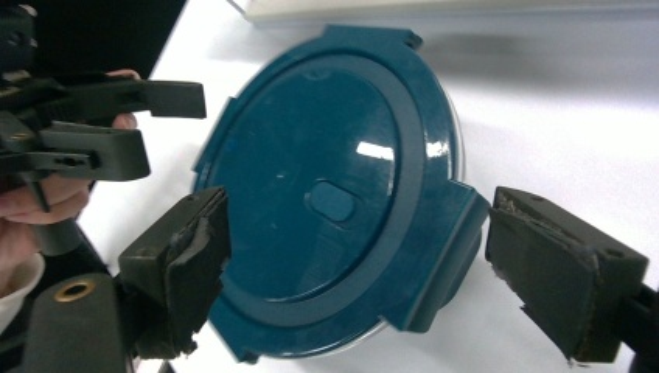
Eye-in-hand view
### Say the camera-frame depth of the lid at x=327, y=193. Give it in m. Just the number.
0.134

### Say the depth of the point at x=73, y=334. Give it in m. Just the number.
0.050

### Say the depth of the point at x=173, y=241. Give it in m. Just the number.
0.068

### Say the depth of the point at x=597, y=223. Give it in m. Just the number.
0.138

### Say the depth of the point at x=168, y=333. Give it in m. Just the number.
0.064

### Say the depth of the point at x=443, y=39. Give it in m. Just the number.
0.207

